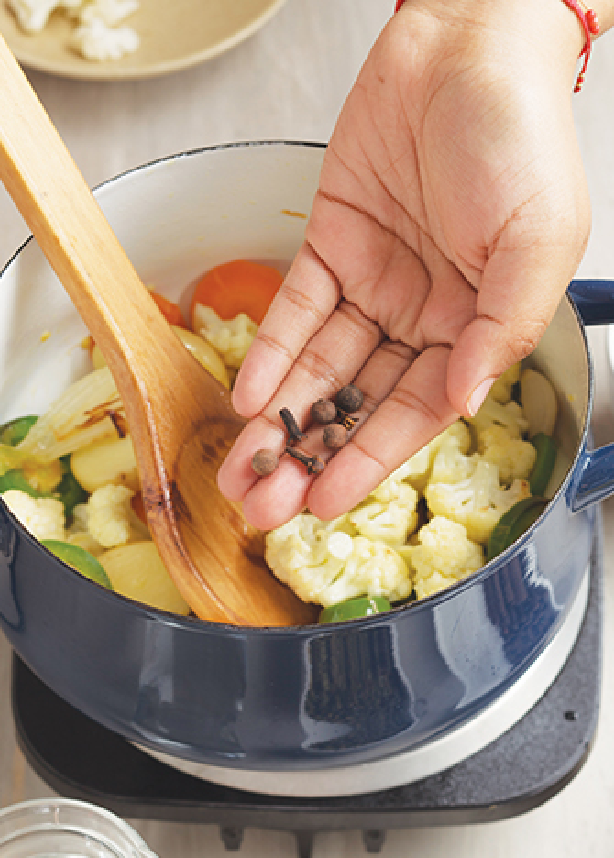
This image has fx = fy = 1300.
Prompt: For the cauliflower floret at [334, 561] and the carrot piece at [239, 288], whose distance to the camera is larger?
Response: the carrot piece

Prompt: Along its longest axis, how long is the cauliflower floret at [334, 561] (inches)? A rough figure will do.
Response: 2 in

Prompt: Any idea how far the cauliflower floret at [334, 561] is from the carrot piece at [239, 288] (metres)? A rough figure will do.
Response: 0.14 m

